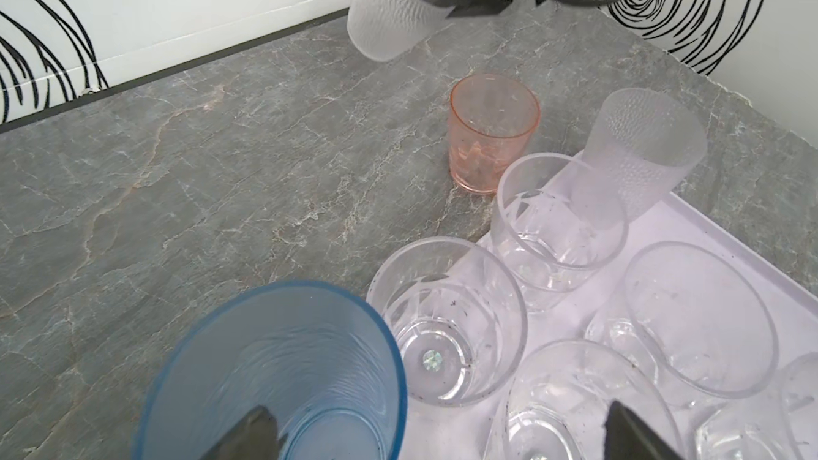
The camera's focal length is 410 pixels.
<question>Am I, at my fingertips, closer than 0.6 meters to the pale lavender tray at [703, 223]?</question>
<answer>Yes.</answer>
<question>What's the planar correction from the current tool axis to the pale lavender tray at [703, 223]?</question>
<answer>Right by 0.240 meters, down by 0.105 meters.</answer>
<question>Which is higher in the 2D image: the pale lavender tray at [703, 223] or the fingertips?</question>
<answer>The pale lavender tray at [703, 223].</answer>
